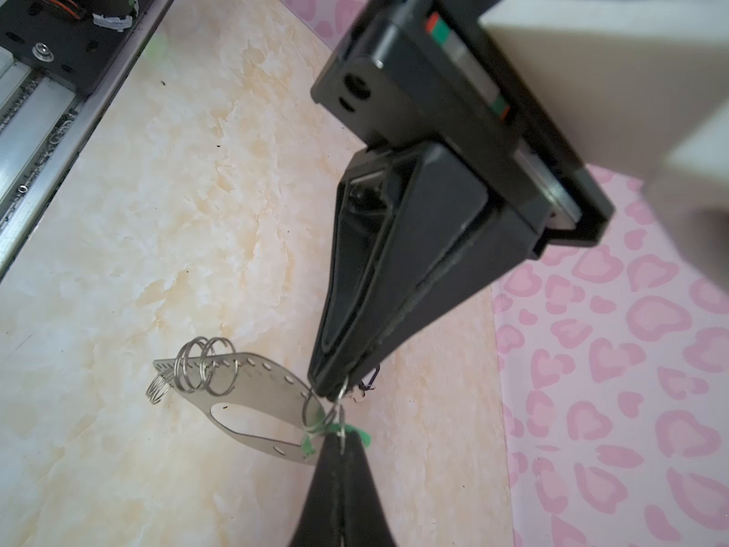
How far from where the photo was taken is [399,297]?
3.62 inches

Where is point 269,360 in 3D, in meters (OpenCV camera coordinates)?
(-0.099, 0.084, 0.308)

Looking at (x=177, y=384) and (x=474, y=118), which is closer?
(x=474, y=118)

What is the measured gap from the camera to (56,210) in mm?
224

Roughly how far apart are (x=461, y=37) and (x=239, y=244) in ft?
0.968

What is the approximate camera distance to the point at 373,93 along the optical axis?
0.254 ft

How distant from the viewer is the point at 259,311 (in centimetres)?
32.0

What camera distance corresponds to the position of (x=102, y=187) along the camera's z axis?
249mm

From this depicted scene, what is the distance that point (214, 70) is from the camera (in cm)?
35.9

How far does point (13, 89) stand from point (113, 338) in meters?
0.204

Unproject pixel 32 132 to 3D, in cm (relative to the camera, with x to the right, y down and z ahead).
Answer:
(-26.8, -10.6, 22.6)

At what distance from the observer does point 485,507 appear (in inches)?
19.63

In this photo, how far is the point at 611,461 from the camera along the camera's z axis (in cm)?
50.8

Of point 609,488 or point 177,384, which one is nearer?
point 177,384

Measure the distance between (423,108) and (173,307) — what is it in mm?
275

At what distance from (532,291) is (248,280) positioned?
0.601m

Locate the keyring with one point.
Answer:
(265, 383)

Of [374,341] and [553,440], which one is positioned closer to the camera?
[374,341]
